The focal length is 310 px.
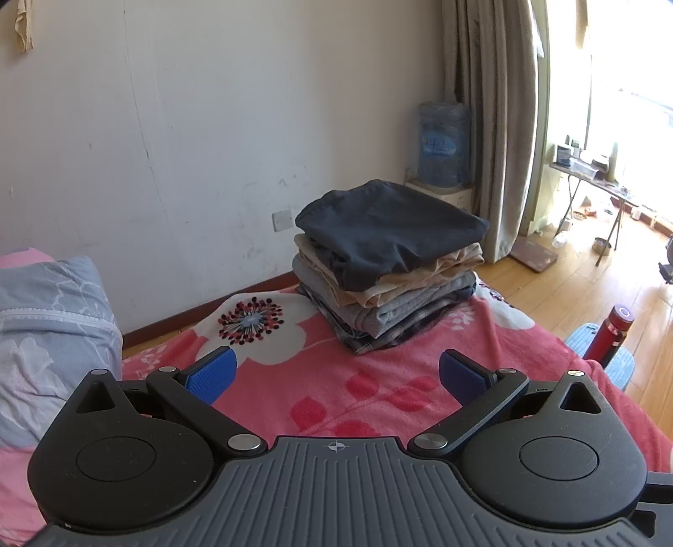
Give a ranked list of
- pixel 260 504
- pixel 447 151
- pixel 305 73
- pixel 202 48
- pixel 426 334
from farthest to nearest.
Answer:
1. pixel 447 151
2. pixel 305 73
3. pixel 202 48
4. pixel 426 334
5. pixel 260 504

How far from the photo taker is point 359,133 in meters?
1.18

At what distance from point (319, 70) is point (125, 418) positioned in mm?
1195

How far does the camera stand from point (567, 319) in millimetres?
1054

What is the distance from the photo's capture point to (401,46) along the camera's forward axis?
1030mm

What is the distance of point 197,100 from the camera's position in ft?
2.69

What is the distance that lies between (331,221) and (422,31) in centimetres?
119.1

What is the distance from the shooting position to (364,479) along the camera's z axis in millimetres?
49

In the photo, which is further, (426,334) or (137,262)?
(137,262)

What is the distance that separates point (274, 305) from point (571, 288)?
4.474 feet

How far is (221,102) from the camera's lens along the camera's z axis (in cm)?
86.4

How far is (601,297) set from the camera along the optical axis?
1120 mm

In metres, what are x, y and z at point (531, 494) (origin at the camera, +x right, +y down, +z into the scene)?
(0.035, 0.039, 0.040)

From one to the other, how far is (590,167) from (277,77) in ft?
4.87

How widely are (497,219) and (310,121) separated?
2.860ft

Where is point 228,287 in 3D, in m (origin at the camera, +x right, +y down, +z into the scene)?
(-0.437, 0.030, 1.218)

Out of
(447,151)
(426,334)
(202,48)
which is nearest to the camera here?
(426,334)

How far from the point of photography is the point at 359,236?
0.40 m

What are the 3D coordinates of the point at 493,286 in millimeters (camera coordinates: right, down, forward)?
(664, 28, 1250)

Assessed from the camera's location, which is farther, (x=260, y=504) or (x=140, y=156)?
(x=140, y=156)

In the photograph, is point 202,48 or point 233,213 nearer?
point 202,48

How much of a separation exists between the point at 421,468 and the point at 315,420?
0.36 meters

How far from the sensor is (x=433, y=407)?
0.37 m
